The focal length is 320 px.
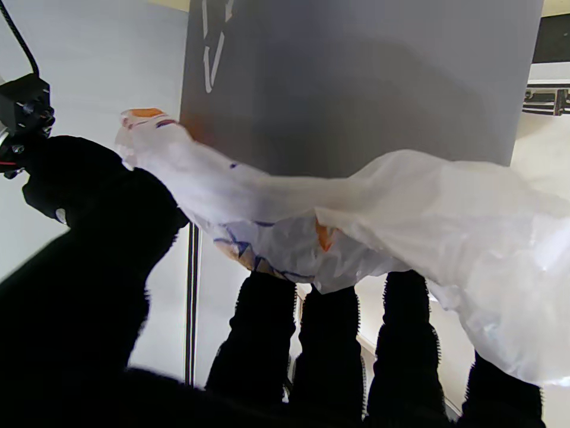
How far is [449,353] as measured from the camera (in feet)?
1.66

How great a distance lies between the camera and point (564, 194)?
1.366ft

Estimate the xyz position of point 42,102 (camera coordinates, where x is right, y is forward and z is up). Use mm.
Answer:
(-224, 305, 103)

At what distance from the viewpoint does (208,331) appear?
1041mm

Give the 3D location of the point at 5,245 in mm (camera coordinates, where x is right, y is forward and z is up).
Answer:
(-644, 758, -73)

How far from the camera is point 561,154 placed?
424 millimetres

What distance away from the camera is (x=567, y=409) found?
1.275 feet

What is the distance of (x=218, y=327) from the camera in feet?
3.45

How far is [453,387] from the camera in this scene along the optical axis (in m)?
0.50

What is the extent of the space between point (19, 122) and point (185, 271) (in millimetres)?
723

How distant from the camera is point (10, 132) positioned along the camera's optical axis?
0.31m

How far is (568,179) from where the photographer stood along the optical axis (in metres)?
0.41

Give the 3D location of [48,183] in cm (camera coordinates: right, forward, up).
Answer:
(-23.0, 32.1, 3.0)
